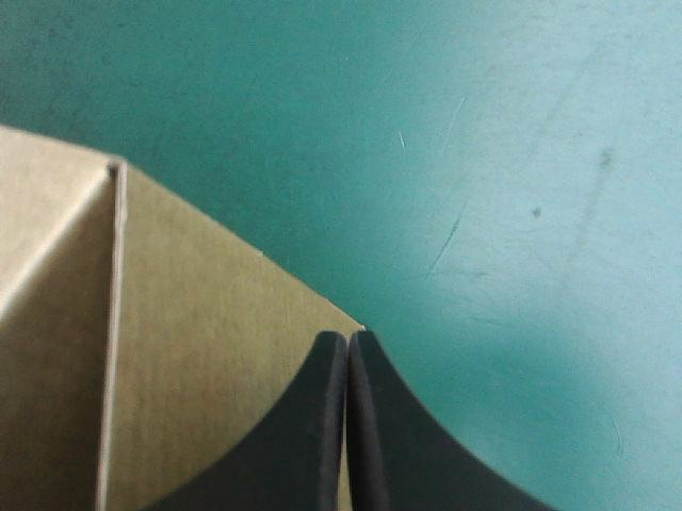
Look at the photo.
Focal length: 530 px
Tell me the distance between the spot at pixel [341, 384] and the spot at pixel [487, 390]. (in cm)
16.6

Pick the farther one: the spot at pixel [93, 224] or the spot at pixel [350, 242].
spot at pixel [350, 242]

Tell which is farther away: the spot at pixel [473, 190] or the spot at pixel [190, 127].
spot at pixel [190, 127]

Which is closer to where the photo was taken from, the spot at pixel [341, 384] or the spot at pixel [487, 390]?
spot at pixel [341, 384]

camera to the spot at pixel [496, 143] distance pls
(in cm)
25.8

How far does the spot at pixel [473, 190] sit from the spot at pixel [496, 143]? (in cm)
2.5

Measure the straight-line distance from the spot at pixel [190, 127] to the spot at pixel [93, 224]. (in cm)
23.7

